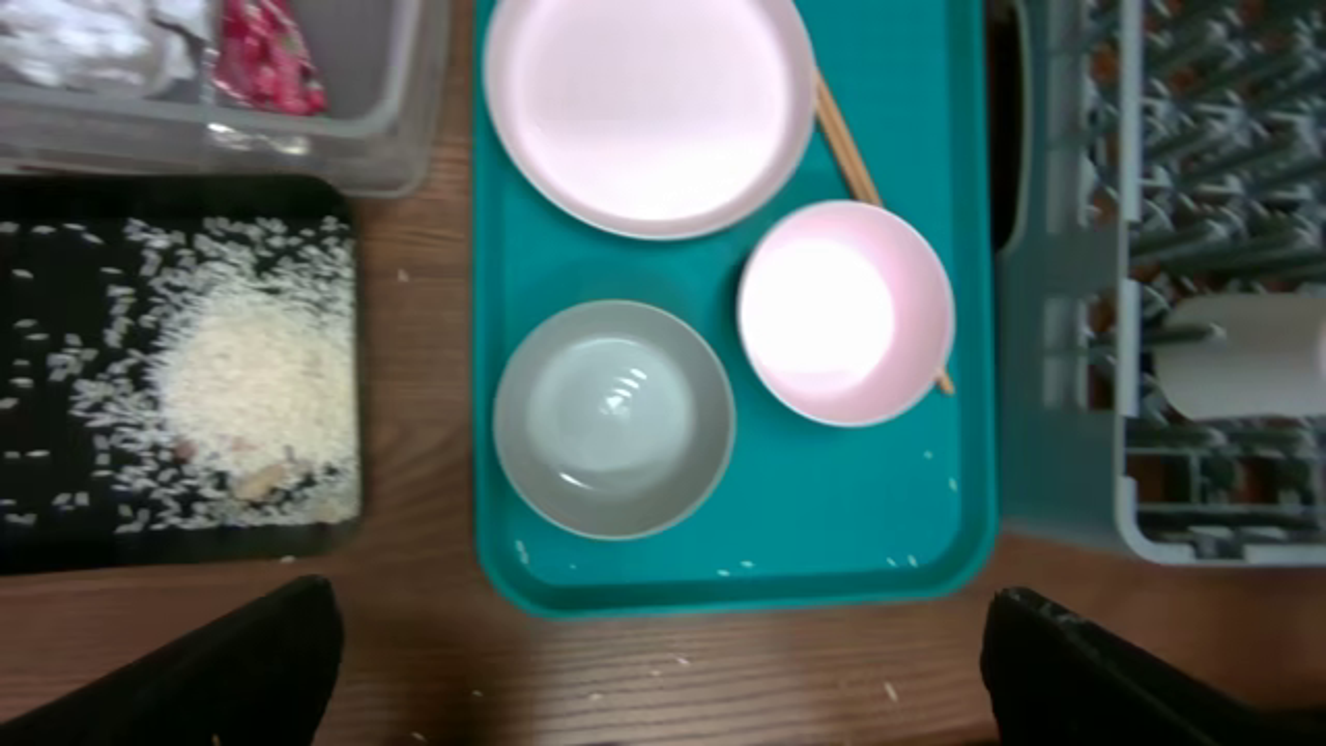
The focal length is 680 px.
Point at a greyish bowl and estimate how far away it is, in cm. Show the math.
Position in the image: (614, 417)
Opposite edges: (494, 420), (734, 420)
Size in pixels = 734 - 494 = 240 px
Actual size ≈ 12.8 cm
Distance = focal length · actual size / size in pixels = 680 · 12.8 / 240 = 36.3 cm
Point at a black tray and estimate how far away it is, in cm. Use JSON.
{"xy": [42, 541], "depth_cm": 34.2}
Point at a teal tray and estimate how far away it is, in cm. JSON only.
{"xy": [954, 517], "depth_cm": 41.1}
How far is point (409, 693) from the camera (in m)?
0.37
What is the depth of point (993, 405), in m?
0.40
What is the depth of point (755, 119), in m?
0.40
